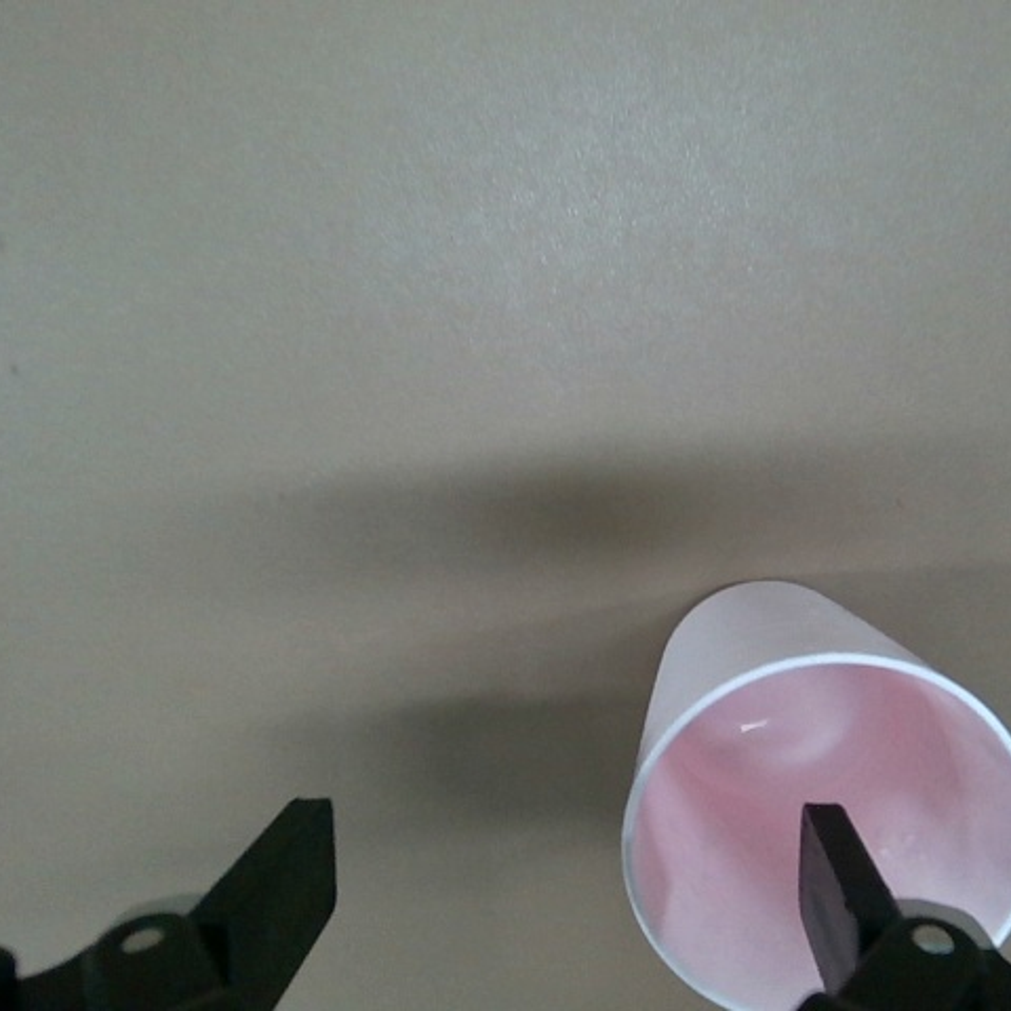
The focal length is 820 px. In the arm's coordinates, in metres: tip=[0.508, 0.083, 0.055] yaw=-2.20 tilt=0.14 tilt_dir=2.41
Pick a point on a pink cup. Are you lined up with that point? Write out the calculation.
Pink cup: pixel (786, 704)
Going straight down, the gripper lands at: (586, 688)
Gap right in the picture ≈ 0.055 m
Gap up in the picture ≈ -0.004 m
Picture right, in the arm's axes = (cos(yaw), sin(yaw)) = (cos(-2.20), sin(-2.20)) = (-0.589, -0.808)
Picture up, in the arm's axes = (-sin(yaw), cos(yaw)) = (0.808, -0.589)
Move = gap right · picture right + gap up · picture up = 0.055 · (-0.589, -0.808) + (-0.004) · (0.808, -0.589) = (-0.036, -0.042) m
New position = tip + move = (0.508, 0.083) + (-0.036, -0.042) = (0.472, 0.041) m
Length of the move = √((-0.036)² + (-0.042)²) = 0.055 m
Lined up (within 0.02 m)? 0.055 ≥ 0.02, so no
